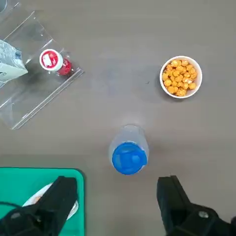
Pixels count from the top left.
1. How far does the stand at pixel (26, 98) lie from the point of view of this shot? (in inches) Leave out the unit.
24.6
2. Looking at this photo, would you say the surface at (125, 179) is nearer to the camera than the blue cap at pixel (129, 153)? (Y/N)
N
3. What distance is the surface at (163, 85) from the camera at? (in inches) Leave out the unit.
20.4
4. How far does the surface at (150, 103) lie from the point of view of this shot? (in inches) Leave out the unit.
23.3
5. Give the depth of the surface at (219, 102) relative to the camera. (in inches) Leave out the unit.
22.6
